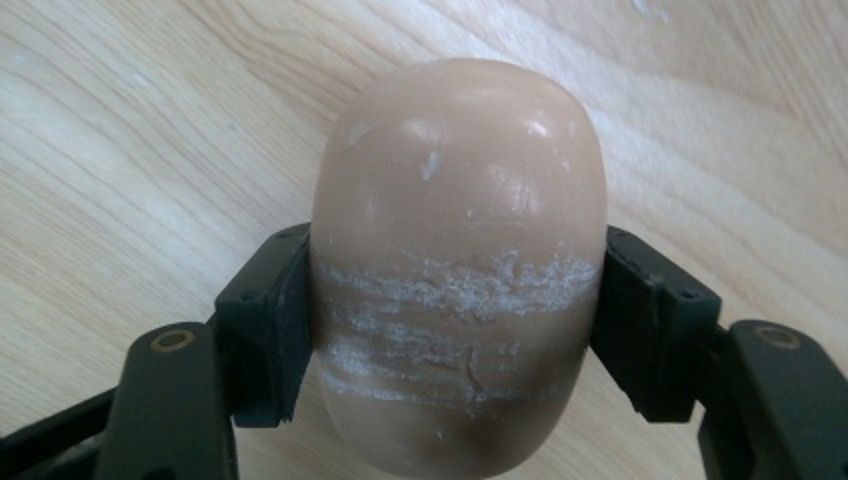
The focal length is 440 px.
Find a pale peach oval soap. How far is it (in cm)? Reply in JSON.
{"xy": [457, 243], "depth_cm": 7.0}
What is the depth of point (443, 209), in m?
0.069
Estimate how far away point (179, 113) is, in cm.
11.2
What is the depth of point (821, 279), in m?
0.134
